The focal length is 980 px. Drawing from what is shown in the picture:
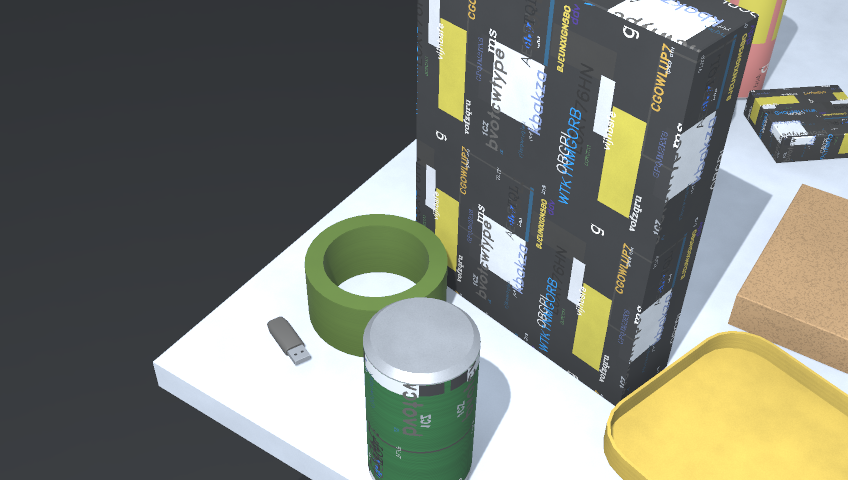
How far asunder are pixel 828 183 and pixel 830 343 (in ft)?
0.726

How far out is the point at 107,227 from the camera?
180.4cm

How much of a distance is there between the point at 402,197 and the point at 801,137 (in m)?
0.354

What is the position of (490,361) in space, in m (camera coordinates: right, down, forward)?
(0.047, 0.086, 0.694)

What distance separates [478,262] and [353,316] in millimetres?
101

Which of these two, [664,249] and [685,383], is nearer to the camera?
[664,249]

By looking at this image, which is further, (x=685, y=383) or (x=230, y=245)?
(x=230, y=245)

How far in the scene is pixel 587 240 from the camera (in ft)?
1.990

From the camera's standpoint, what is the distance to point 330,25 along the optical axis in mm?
2376

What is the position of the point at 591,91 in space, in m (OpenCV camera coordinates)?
(0.093, -0.083, 0.546)

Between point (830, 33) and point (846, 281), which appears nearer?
point (846, 281)

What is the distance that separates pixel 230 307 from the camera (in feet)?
2.400

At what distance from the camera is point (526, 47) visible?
568 millimetres

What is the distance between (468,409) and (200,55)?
1.862 meters

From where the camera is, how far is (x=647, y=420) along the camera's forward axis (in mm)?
653

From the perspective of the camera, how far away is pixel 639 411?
65.8 cm

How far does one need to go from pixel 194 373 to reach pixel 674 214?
34.4cm

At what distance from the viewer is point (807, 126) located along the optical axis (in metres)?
0.871

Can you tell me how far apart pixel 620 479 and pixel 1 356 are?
123.7cm

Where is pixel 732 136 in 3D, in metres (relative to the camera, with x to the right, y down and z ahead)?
(0.285, -0.096, 0.905)

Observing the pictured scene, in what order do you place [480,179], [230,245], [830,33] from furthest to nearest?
[230,245]
[830,33]
[480,179]

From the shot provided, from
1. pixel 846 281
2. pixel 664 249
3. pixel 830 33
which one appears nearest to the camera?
pixel 664 249

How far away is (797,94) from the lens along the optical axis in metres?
0.910
